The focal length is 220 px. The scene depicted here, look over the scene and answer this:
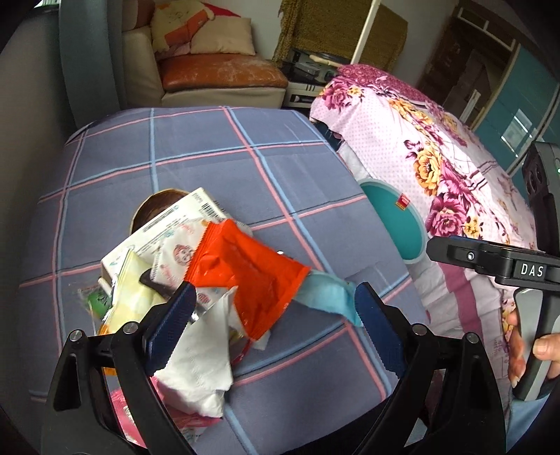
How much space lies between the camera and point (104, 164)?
271mm

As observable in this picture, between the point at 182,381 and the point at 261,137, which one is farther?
the point at 261,137

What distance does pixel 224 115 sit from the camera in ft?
1.34

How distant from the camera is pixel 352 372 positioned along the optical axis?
0.19 metres

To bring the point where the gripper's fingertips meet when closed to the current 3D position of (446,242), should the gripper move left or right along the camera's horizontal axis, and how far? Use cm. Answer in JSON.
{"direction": "right", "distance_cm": 12.5}

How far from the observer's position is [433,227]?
42.6cm

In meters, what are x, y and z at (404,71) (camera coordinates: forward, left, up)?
(1.774, -1.639, 1.953)

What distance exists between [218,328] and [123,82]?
95.8 centimetres

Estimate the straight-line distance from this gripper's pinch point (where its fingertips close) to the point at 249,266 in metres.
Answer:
0.04

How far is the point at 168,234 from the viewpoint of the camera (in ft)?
0.54

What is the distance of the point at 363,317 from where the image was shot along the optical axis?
9.6 cm

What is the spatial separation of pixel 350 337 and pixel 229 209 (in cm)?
22.4

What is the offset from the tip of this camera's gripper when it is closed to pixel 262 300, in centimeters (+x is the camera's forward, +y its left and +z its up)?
(3.3, 0.9, -2.2)

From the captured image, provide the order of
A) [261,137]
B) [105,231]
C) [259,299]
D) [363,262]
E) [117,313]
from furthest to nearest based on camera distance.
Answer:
1. [261,137]
2. [363,262]
3. [105,231]
4. [259,299]
5. [117,313]

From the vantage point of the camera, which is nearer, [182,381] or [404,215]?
[182,381]

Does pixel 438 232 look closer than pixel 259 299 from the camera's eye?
No

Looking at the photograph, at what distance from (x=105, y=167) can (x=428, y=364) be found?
16.70 inches

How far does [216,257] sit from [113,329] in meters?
0.09

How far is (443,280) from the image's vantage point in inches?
16.31

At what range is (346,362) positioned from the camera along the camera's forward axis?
0.657 ft

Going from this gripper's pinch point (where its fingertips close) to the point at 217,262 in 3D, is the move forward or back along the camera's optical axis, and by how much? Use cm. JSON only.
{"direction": "forward", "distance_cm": 2.1}

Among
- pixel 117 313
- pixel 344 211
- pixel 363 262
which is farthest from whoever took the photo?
pixel 344 211

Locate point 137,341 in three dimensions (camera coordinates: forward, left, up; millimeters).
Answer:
(61, 51, -43)

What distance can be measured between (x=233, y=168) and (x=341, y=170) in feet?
0.66

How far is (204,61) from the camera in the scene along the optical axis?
840mm

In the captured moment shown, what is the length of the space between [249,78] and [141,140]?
0.79 m

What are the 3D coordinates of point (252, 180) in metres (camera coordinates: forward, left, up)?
(0.317, 0.031, 0.071)
